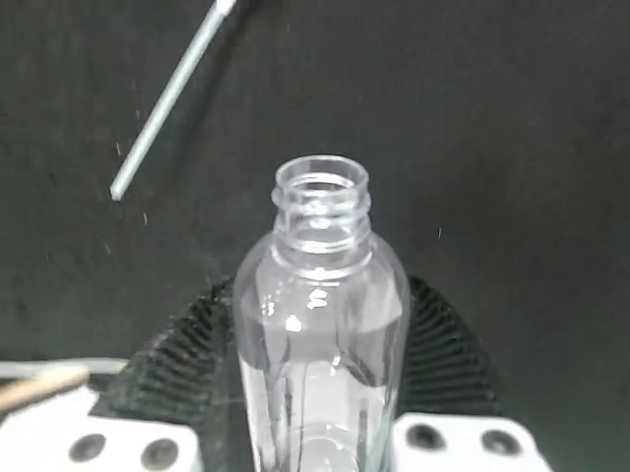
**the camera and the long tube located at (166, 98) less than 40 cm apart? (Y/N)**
Y

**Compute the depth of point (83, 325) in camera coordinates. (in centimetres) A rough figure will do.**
~22 cm

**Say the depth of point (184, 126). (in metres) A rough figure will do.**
~0.19 m

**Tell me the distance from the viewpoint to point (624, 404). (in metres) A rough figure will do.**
~0.26 m

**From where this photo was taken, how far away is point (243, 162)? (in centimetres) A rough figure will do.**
~20 cm

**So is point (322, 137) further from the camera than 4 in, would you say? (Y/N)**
Y

